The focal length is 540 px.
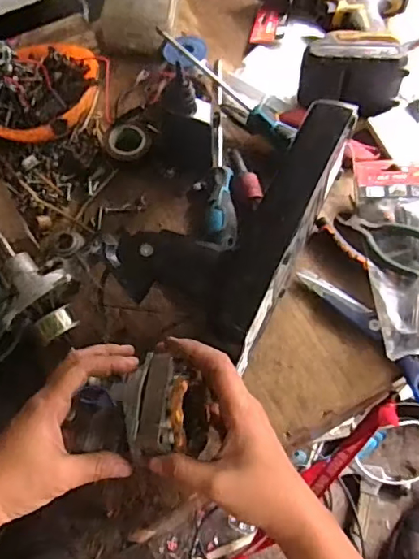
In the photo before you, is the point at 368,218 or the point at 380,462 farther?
the point at 380,462

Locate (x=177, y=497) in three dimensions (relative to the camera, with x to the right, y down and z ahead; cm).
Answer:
(-2.8, 19.2, 46.4)

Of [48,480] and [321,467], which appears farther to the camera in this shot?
[321,467]

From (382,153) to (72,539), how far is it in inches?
25.62

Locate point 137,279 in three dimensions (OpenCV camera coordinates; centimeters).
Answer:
(-6.7, 0.1, 49.7)

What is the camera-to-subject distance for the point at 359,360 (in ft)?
1.698

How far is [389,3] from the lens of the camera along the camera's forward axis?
704mm

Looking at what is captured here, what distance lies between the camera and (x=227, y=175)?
59.2 centimetres

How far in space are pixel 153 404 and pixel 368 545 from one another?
501 mm

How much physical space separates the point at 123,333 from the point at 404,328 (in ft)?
0.883

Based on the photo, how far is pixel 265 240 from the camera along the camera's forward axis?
458 millimetres

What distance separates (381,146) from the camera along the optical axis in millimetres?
618

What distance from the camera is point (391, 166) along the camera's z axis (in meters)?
0.594

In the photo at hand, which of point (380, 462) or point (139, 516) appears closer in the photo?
point (139, 516)

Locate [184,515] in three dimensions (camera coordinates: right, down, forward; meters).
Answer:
(-0.035, 0.332, 0.739)

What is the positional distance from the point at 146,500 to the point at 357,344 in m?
0.247

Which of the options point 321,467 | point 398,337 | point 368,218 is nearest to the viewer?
point 398,337

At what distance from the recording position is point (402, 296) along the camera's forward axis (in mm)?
516

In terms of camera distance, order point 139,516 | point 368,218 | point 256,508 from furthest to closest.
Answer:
point 368,218
point 139,516
point 256,508

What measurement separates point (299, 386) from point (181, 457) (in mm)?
173

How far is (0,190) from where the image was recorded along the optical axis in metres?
0.577

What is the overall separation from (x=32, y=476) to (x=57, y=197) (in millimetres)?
343

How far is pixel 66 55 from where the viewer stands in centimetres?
64.6
